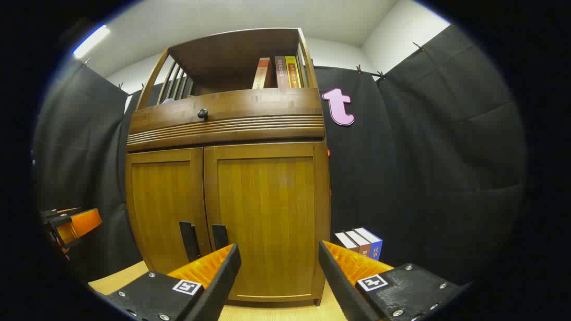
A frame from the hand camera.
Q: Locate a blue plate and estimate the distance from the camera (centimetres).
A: I can't spot any blue plate.
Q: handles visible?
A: Yes.
